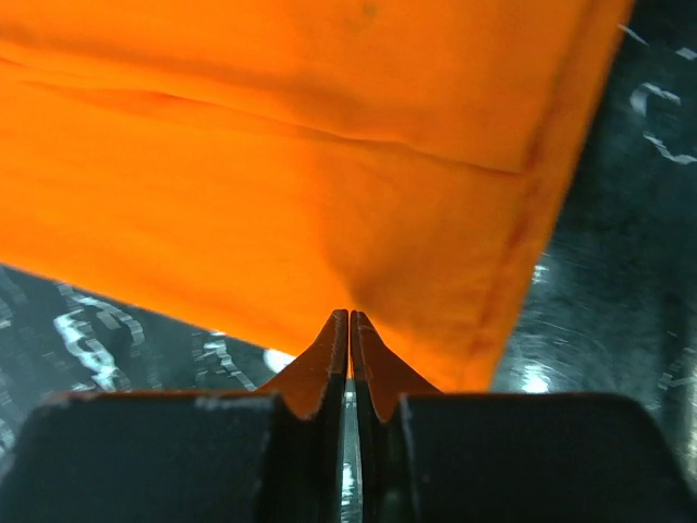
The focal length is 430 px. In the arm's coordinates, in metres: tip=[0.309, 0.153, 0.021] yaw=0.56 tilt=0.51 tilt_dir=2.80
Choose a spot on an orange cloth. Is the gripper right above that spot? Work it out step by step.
Orange cloth: pixel (245, 169)
Spot straight below the gripper: (351, 315)
Gap right in the picture ≈ -0.036 m
Gap up in the picture ≈ 0.051 m
Picture right, in the arm's axes = (cos(yaw), sin(yaw)) = (cos(0.56), sin(0.56)) = (0.847, 0.531)
Picture up, in the arm's axes = (-sin(yaw), cos(yaw)) = (-0.531, 0.847)
Move = gap right · picture right + gap up · picture up = -0.036 · (0.847, 0.531) + 0.051 · (-0.531, 0.847) = (-0.058, 0.024) m
Goal = tip + move = (0.309, 0.153) + (-0.058, 0.024) = (0.251, 0.177) m
Length of the move = √((-0.058)² + 0.024²) = 0.063 m
Lined up (within 0.02 m)? 0.063 ≥ 0.02, so no
